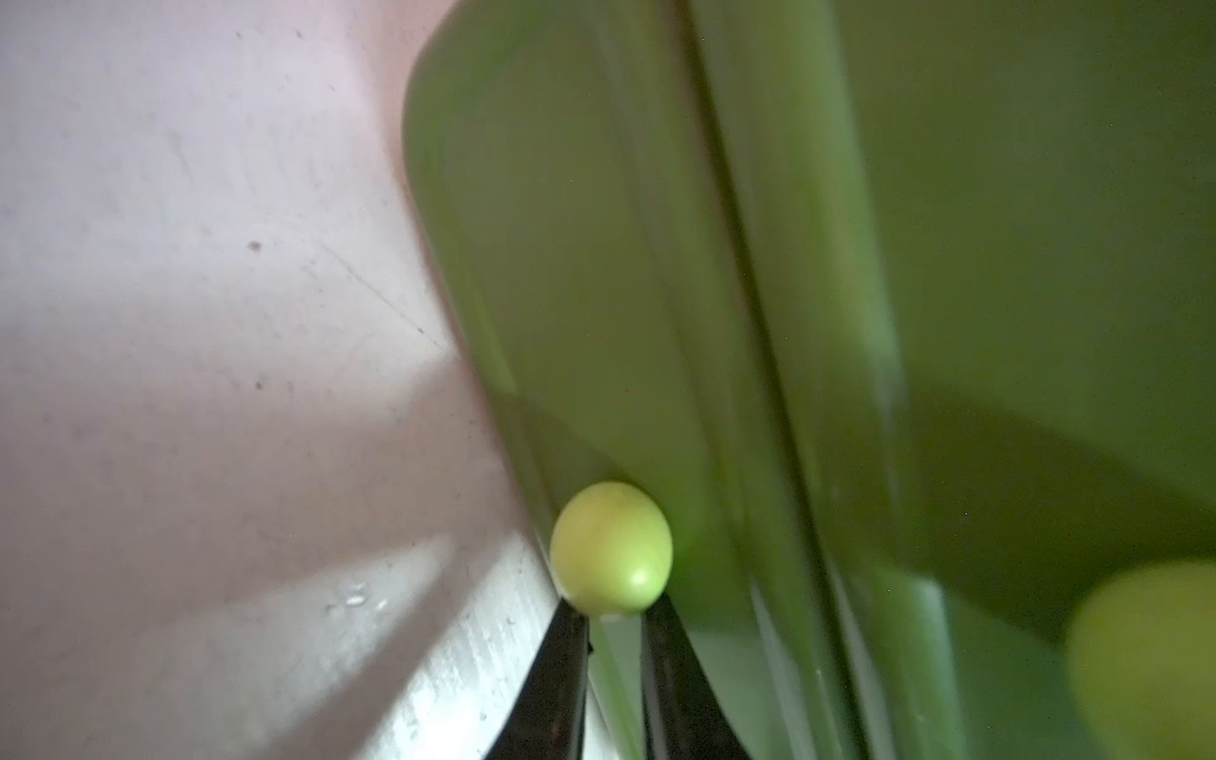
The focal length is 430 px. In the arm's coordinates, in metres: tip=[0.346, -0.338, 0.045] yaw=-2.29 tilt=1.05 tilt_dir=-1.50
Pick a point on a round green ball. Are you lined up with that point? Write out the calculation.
Round green ball: at (610, 544)
Where the gripper would land if lowered straight down: (521, 589)
Offset right in the picture ≈ -0.015 m (as if seen from straight overhead; perspective puts the point's pixel right of the landing spot)
Offset up in the picture ≈ 0.017 m
Picture right, in the arm's axes = (cos(yaw), sin(yaw)) = (cos(-2.29), sin(-2.29)) = (-0.659, -0.752)
Picture up, in the arm's axes = (-sin(yaw), cos(yaw)) = (0.752, -0.659)
Move = offset right · picture right + offset up · picture up = -0.015 · (-0.659, -0.752) + 0.017 · (0.752, -0.659) = (0.023, 0.000) m
New position = tip + move = (0.346, -0.338) + (0.023, 0.000) = (0.369, -0.338) m
Distance to move = √(0.023² + 0.000²) = 0.023 m
Lined up (within 0.02 m)? 0.023 ≥ 0.02, so no
